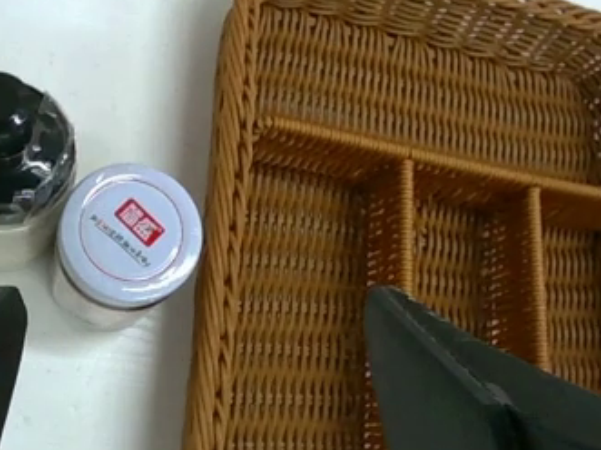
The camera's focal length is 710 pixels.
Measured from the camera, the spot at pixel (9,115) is 0.237 m away.
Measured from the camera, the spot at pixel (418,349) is 0.115 m away.
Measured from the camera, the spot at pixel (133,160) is 0.399 m away.
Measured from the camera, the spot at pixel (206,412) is 0.319 m away.
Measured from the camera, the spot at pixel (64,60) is 0.399 m away.
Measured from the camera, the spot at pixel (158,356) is 0.377 m away.
